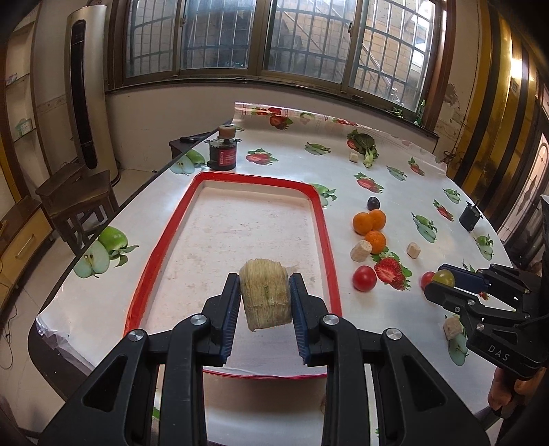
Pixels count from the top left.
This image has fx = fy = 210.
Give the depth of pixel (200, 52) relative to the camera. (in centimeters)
120.1 centimeters.
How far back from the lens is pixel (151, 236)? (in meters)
Its depth is about 0.267 meters.
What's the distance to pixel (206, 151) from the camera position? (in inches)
Depth: 17.7 inches.
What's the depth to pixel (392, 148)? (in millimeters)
Depth: 622 millimeters.
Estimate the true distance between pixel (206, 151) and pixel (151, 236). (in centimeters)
That's roughly 26.1 centimeters.
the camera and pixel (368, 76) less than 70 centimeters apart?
nope
